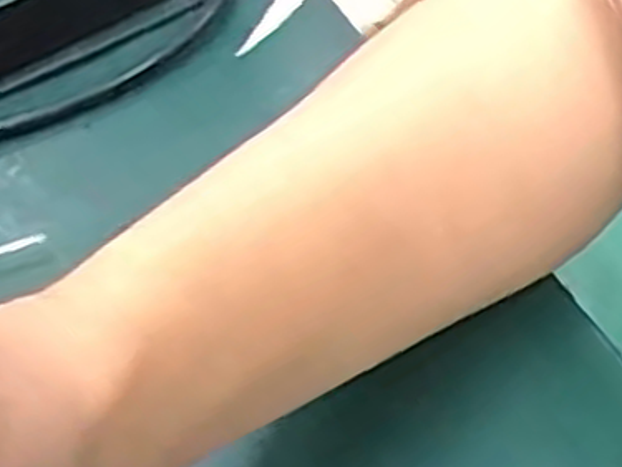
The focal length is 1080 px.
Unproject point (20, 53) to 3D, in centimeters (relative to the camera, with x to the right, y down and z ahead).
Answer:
(-11.3, -7.0, 43.0)

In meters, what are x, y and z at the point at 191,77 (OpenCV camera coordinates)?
(-0.046, -0.061, 0.425)

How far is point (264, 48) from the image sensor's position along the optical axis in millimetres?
435

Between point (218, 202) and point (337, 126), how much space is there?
4.4 cm

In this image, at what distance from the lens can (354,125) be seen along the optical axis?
281 millimetres

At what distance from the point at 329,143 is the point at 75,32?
0.20 m

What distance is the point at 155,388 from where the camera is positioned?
21.4cm

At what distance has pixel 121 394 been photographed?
0.20 meters

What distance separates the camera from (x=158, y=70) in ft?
1.38

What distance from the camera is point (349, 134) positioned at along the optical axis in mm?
277

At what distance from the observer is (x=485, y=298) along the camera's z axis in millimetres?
298

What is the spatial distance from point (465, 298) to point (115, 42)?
213mm

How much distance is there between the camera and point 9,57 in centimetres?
42.9

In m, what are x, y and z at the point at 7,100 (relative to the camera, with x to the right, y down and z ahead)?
(-0.115, -0.051, 0.421)

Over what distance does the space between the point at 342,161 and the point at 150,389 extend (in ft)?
0.28

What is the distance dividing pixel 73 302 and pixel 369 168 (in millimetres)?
90

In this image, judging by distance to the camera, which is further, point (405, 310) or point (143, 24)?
point (143, 24)

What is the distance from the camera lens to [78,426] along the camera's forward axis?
0.624ft
